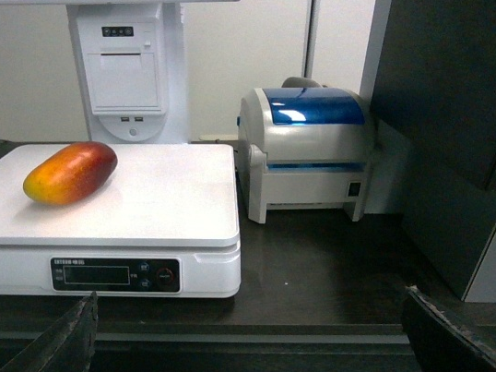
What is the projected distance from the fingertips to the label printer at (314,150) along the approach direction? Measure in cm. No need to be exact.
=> Estimated 41 centimeters.
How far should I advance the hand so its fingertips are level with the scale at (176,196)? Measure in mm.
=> Something like 329 millimeters.
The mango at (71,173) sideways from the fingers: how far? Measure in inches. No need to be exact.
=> About 6 inches left, I think.
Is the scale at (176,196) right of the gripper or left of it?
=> Left, that's it.
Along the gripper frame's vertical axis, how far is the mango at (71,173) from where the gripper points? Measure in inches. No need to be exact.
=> Go 3 inches down.
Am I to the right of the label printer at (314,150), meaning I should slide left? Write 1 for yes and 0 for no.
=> 0
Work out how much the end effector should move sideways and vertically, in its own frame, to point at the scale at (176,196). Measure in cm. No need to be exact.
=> You'd move 5 centimeters left and 13 centimeters down.
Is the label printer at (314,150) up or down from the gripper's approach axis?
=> It's down in the gripper's frame.
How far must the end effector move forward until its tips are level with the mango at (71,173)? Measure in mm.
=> Close to 301 millimeters.
